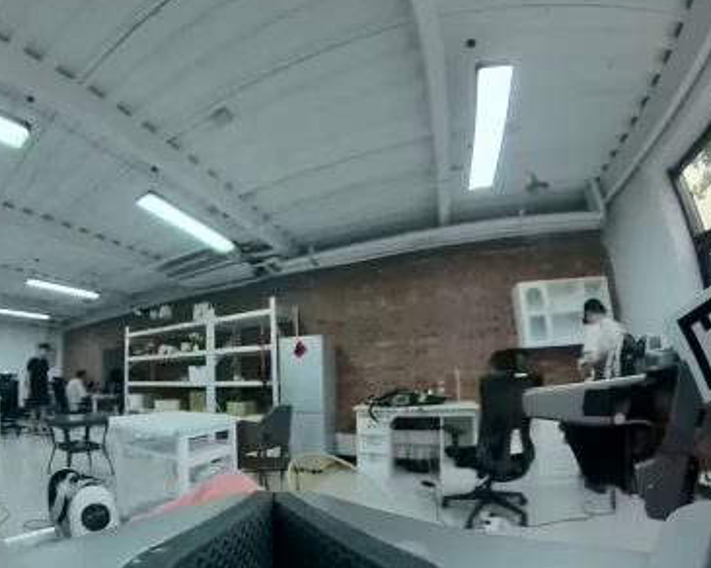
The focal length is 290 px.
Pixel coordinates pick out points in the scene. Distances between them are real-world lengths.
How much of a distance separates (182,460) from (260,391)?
2276mm

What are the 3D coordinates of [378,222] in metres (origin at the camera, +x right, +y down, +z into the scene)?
(0.300, -0.766, 3.856)

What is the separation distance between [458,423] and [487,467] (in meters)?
1.046

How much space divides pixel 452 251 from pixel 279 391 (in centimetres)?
264.1

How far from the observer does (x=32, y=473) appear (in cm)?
143.0

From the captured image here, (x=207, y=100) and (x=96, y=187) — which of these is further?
(x=96, y=187)

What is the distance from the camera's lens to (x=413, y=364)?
3.496 metres

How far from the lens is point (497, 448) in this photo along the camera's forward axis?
177.7 cm

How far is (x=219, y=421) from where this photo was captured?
1698mm

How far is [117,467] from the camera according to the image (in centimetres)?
136.3

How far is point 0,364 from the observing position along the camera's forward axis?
9.863 ft

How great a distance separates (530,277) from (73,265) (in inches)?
248.03

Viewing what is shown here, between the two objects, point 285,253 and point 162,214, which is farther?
point 285,253

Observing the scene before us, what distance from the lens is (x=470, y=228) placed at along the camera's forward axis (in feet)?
11.044

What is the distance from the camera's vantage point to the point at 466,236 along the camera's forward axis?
3.527 m

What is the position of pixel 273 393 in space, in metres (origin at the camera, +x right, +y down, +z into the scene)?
(-0.880, 1.227, 3.057)

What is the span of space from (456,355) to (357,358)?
117.0 centimetres

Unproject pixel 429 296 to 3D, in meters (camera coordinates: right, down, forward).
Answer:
(0.884, 0.137, 3.665)

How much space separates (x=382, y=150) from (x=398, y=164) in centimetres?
25.9

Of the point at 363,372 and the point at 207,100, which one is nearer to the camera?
the point at 207,100

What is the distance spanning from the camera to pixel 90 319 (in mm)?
4543
